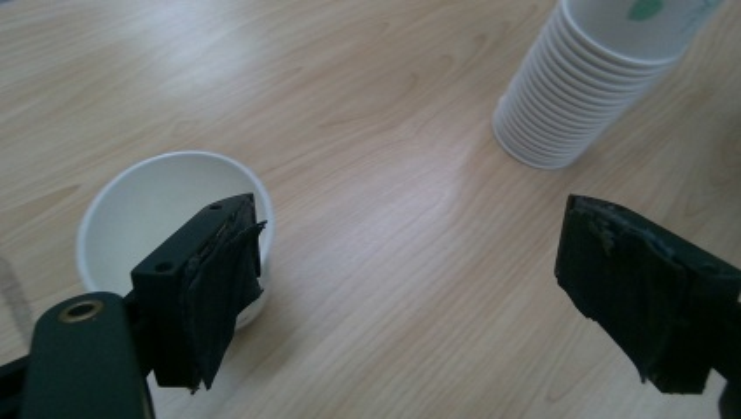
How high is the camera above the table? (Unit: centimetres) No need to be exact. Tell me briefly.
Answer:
The camera is at 22 cm.
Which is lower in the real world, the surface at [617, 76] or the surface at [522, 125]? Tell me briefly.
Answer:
It's the surface at [522, 125].
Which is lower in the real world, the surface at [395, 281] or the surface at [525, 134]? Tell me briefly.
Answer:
It's the surface at [395, 281].
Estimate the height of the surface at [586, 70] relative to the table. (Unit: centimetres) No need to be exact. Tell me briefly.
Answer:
Its height is 9 cm.
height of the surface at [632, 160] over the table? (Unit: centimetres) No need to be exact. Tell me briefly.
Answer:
Its height is 0 cm.
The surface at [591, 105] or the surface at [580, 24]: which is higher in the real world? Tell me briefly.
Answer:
The surface at [580, 24] is higher.
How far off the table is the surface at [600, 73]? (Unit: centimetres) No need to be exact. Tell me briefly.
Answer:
It's 9 cm up.
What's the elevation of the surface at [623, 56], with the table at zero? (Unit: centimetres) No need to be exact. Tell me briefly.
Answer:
It's 10 cm up.
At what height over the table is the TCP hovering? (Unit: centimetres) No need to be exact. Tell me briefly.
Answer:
The drop is 12 cm.
